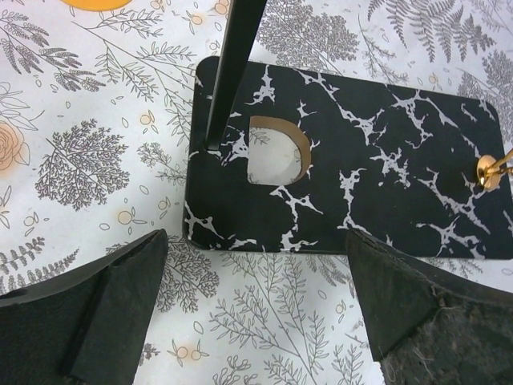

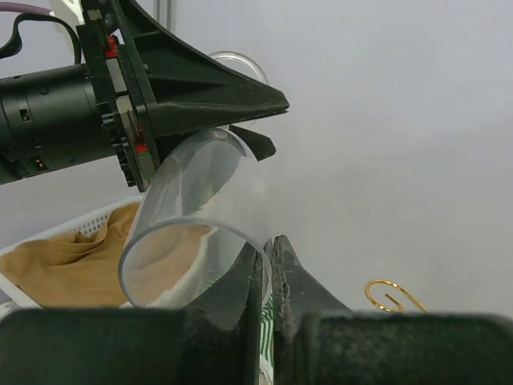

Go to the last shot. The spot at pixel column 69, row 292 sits 0.629 m from the camera.
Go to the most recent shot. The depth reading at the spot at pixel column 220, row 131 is 0.207 m.
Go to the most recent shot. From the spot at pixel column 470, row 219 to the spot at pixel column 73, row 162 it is 0.450 m.
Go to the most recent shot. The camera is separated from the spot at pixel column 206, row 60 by 0.219 m.
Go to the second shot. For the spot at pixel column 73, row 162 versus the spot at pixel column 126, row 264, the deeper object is the spot at pixel column 73, row 162.
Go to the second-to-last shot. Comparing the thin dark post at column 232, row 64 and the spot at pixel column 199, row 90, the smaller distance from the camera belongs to the thin dark post at column 232, row 64.
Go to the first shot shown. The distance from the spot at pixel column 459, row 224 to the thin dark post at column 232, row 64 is 0.215 m.
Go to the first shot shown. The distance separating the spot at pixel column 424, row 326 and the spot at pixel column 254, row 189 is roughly 0.145 m.
